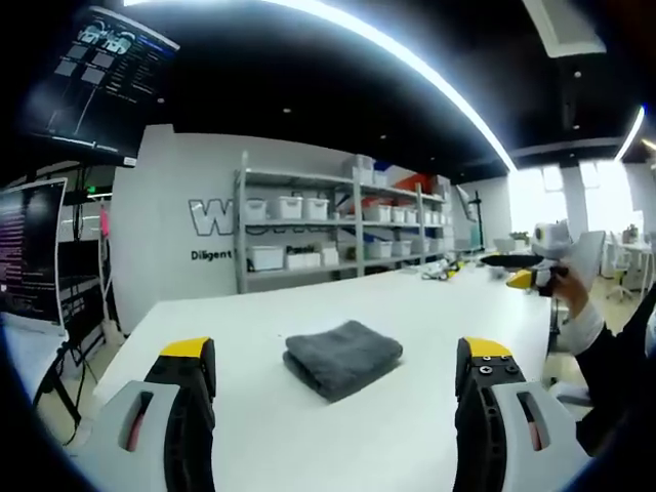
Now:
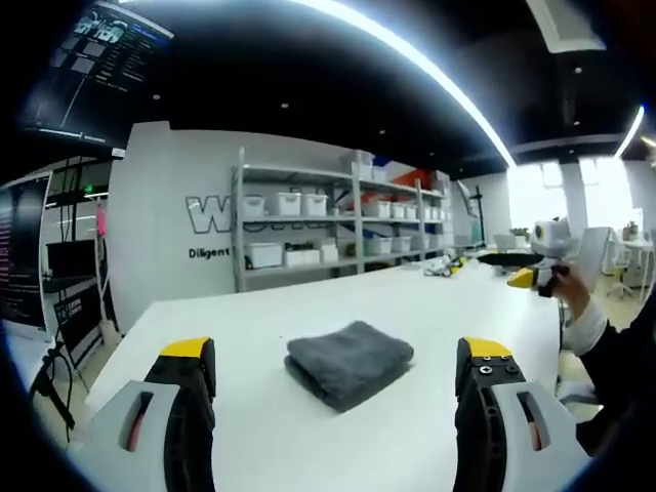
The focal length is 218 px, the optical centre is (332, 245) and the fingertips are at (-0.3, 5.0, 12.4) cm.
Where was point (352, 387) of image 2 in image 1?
[343, 379]
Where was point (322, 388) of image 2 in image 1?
[316, 380]
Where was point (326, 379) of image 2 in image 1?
[319, 371]
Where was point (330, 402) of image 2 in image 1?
[323, 393]
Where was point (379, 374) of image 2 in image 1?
[369, 369]
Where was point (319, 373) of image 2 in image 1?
[313, 366]
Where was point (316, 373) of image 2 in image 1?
[310, 366]
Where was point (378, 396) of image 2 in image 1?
[368, 388]
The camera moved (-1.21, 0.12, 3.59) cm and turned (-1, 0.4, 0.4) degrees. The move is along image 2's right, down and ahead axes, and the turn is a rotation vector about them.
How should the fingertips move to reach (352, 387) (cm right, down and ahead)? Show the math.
Same point in image 1: (343, 379)
Lens distortion: too large to triangulate
Depth by eye ~ 27.5 cm
Right of the camera ~ 3.0 cm
Down from the camera ~ 21.3 cm
From the fingertips = (right, down, depth) - fingertips = (3.0, 21.3, 27.5) - (-0.3, 5.0, 12.4) = (3.3, 16.3, 15.1) cm
Would closing now pinch that exact spot? no
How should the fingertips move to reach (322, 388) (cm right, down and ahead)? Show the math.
Same point in image 1: (316, 380)
Lens distortion: too large to triangulate
Depth by eye ~ 30.5 cm
Right of the camera ~ -1.7 cm
Down from the camera ~ 23.8 cm
From the fingertips = (right, down, depth) - fingertips = (-1.7, 23.8, 30.5) - (-0.3, 5.0, 12.4) = (-1.4, 18.8, 18.1) cm
Would closing now pinch that exact spot? no
